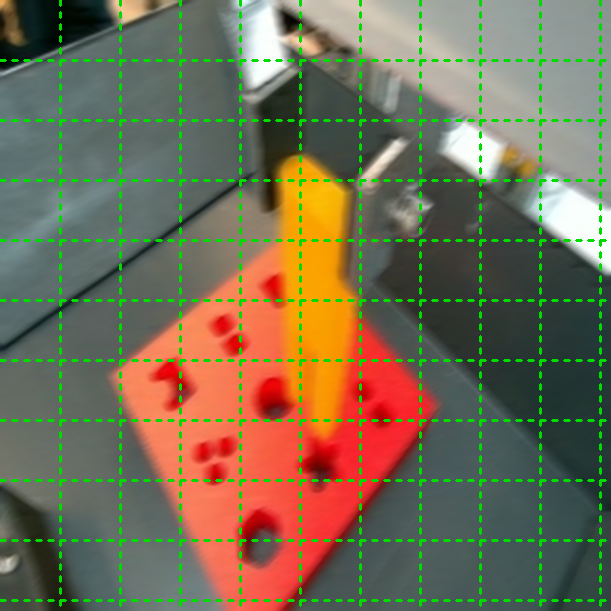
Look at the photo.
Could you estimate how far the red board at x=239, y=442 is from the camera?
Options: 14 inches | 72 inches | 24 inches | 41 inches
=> 14 inches
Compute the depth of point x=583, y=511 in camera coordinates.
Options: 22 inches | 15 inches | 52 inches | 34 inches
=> 15 inches
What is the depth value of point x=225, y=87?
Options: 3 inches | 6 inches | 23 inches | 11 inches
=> 23 inches
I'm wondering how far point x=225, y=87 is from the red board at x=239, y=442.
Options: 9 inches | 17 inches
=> 17 inches
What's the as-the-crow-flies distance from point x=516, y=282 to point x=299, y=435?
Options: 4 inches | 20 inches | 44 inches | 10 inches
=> 10 inches
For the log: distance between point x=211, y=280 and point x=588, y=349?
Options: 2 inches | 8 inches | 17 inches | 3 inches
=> 17 inches
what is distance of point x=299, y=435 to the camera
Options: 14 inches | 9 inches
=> 14 inches
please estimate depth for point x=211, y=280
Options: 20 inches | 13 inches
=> 20 inches
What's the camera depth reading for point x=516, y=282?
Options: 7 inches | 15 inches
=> 15 inches
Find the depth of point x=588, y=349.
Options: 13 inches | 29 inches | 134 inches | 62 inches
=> 13 inches
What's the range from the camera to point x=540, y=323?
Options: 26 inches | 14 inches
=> 14 inches
